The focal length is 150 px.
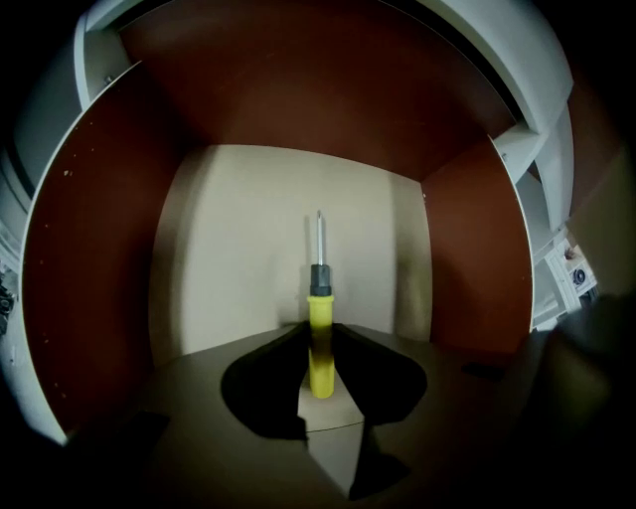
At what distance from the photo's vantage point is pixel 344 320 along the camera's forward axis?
0.374ft

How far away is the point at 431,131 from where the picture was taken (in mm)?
94

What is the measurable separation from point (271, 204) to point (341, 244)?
66 millimetres

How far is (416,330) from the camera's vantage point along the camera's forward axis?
129mm

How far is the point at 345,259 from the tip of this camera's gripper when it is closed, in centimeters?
5.1

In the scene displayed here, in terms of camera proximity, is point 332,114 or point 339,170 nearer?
point 332,114

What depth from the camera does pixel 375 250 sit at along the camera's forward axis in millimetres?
130

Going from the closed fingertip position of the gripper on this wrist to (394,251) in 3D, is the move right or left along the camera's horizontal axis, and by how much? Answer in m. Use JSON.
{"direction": "right", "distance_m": 0.064}

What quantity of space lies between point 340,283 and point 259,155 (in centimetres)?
13.7

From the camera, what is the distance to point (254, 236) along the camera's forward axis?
0.358ft

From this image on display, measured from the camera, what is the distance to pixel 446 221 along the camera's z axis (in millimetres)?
128

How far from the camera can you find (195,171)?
104 mm

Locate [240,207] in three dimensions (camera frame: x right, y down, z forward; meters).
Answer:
(-0.062, -0.037, 0.110)

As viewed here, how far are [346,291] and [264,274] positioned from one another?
6.5cm

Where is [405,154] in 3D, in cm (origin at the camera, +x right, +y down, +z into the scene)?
(9.0, -10.2, 12.6)

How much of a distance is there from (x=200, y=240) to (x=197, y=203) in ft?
0.108

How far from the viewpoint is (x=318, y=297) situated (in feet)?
0.331

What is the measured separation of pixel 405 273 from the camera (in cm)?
13.4

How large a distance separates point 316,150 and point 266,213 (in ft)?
0.270

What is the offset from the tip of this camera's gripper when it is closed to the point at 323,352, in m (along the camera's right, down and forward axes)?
(-0.004, 0.020, -0.012)

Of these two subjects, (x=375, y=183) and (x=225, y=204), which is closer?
(x=225, y=204)

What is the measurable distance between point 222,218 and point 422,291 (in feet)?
0.659

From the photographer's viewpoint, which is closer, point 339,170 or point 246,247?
point 246,247

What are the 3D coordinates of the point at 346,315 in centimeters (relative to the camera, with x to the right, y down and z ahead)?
(2.2, 5.1, 11.5)

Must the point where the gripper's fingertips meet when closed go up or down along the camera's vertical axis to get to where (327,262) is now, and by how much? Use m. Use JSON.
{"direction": "up", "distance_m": 0.046}
